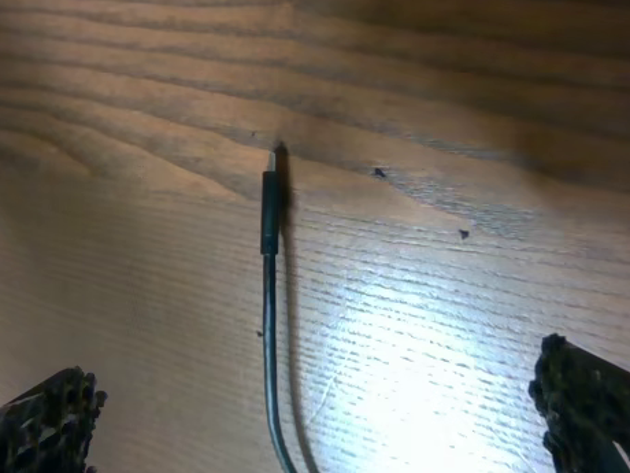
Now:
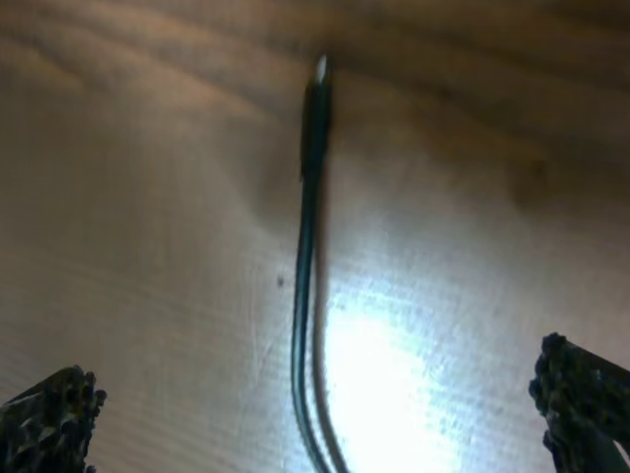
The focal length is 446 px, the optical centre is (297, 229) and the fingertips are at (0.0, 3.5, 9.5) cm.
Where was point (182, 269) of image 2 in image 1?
[179, 322]
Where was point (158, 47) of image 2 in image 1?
[145, 140]
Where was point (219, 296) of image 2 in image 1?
[211, 345]
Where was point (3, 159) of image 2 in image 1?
[33, 232]
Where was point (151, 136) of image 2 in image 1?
[144, 212]
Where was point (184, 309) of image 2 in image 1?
[182, 355]
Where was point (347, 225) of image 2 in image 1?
[311, 285]
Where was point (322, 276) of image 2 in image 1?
[293, 329]
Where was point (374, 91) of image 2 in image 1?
[323, 172]
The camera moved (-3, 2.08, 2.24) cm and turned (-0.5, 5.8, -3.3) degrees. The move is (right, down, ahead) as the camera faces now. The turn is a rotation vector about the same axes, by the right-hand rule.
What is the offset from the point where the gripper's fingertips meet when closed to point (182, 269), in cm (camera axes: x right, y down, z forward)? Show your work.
Match in image 1: (179, 322)
Lens distortion: small
Corrected for the turn = (179, 322) rotated by (0.5, -5.8, 3.3) degrees = (124, 312)
Shift in x = 124 - 182 = -58 px
Pixels from centre = 124 - 297 = -173 px
Depth = (focal length * move right - pixels from centre * move ahead) / shift = (446 * (-3) - (-173) * 2.24) / (-58) = (-1338 - (-387.52)) / (-58) = -950.48 / (-58) = 16.4 cm
Right of the camera = (x - centre x) * depth / focal length = (182 - 297) * 16.4 / 446 = -4.2 cm
Down from the camera = (y - centre y) * depth / focal length = (269 - 229) * 16.4 / 446 = 1.5 cm
From the fingertips = (right, down, depth) - fingertips = (-4.2, 1.5, 16.4) - (0.0, 3.5, 9.5) = (-4.2, -2.0, 6.9) cm
If I closed now, would that point be between the fingertips? no
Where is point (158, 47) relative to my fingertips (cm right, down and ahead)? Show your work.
Match in image 1: (145, 140)
Lens distortion: small
Corrected for the turn = (145, 140) rotated by (0.5, -5.8, 3.3) degrees = (98, 122)
Shift in y = 122 - 47 = 75 px
Pixels from centre = 122 - 229 = -107 px
Depth = (focal length * move down - pixels from centre * move ahead) / shift = (446 * 2.08 - (-107) * 2.24) / 75 = (927.68 - (-239.68)) / 75 = 1167.36 / 75 = 15.6 cm
Right of the camera = (x - centre x) * depth / focal length = (158 - 297) * 15.6 / 446 = -4.9 cm
Down from the camera = (y - centre y) * depth / focal length = (47 - 229) * 15.6 / 446 = -6.4 cm
From the fingertips = (right, down, depth) - fingertips = (-4.9, -6.4, 15.6) - (0.0, 3.5, 9.5) = (-4.9, -9.9, 6.1) cm
If I closed now, would that point be between the fingertips? no
